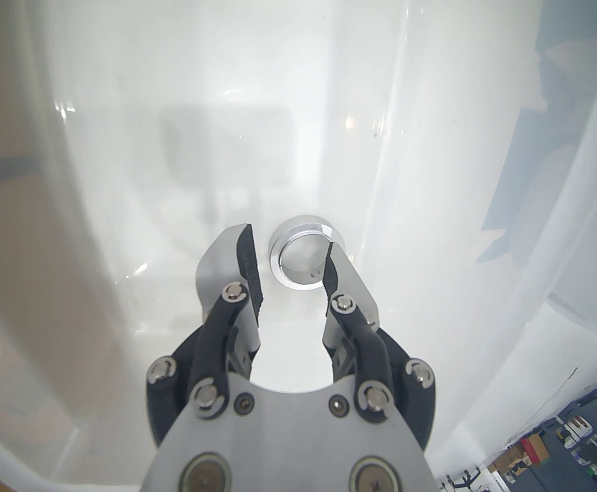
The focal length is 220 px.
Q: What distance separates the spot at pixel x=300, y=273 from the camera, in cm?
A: 15.4 cm
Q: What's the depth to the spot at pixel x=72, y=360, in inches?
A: 4.4 in
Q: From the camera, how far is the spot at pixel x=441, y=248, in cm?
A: 17.6 cm
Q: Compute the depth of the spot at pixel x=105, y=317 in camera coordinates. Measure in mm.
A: 139 mm
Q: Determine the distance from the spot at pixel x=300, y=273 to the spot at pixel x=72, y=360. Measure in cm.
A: 13.8 cm
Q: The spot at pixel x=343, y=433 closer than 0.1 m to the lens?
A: Yes
